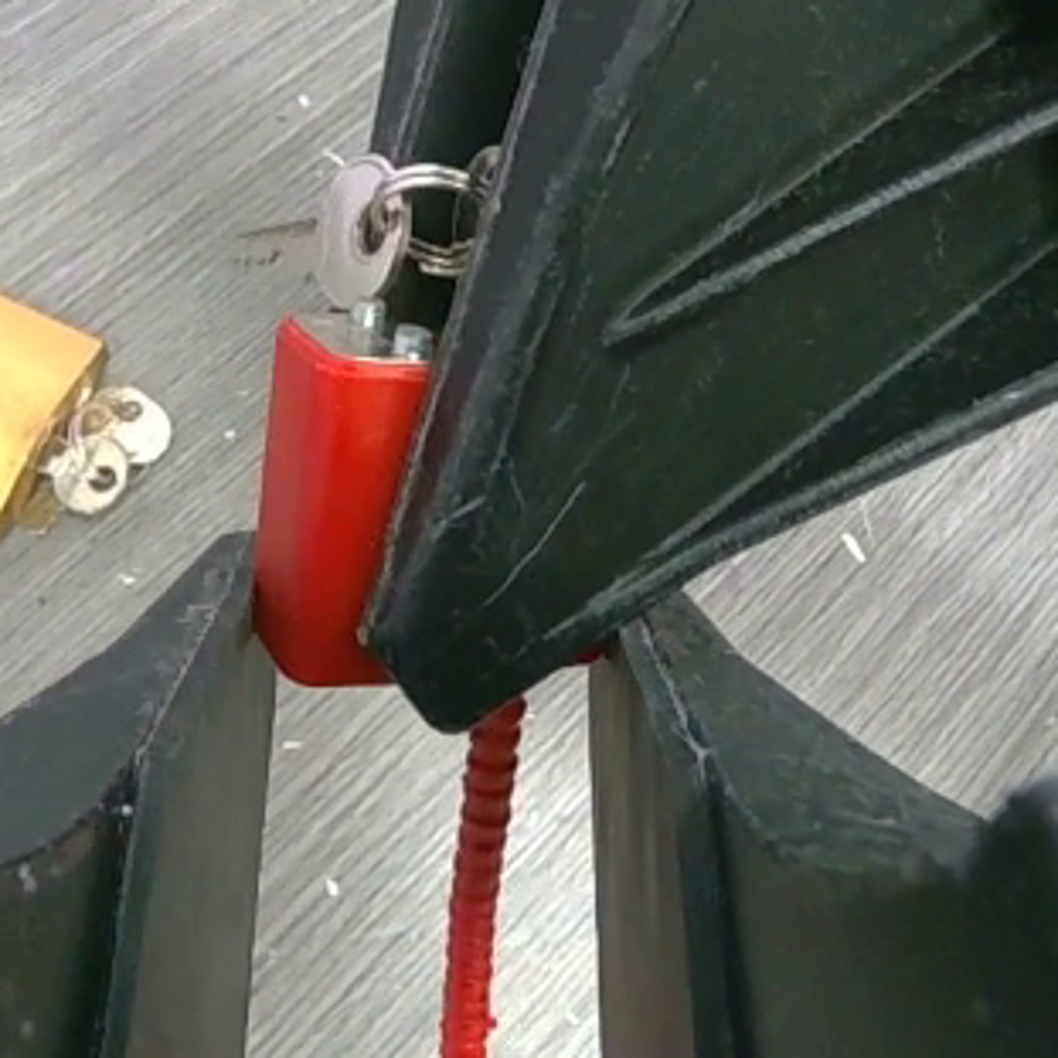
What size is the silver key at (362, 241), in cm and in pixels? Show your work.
Real size ≈ 1.4 cm
Endpoints: (362, 158), (362, 301)
Size in pixels = 301 - 158 = 143 px
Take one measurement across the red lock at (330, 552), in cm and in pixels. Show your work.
Real size ≈ 3.3 cm
Endpoints: (316, 686), (357, 317)
Size in pixels = √((357 - 316)² + (686 - 317)²) = 371 px
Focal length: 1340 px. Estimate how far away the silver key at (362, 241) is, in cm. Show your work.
Depth = focal length × real size / size in pixels = 1340 × 1.4 / 143 = 13.1 cm
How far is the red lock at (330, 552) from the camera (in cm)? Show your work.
Depth = focal length × real size / size in pixels = 1340 × 3.3 / 371 = 11.9 cm
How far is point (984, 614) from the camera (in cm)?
34.7
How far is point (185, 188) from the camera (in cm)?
36.2
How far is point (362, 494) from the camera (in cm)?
11.6
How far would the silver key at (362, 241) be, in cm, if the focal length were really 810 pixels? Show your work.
Depth = focal length × real size / size in pixels = 810 × 1.4 / 143 = 7.9 cm
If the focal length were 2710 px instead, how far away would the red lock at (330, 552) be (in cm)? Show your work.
Depth = focal length × real size / size in pixels = 2710 × 3.3 / 371 = 24.1 cm
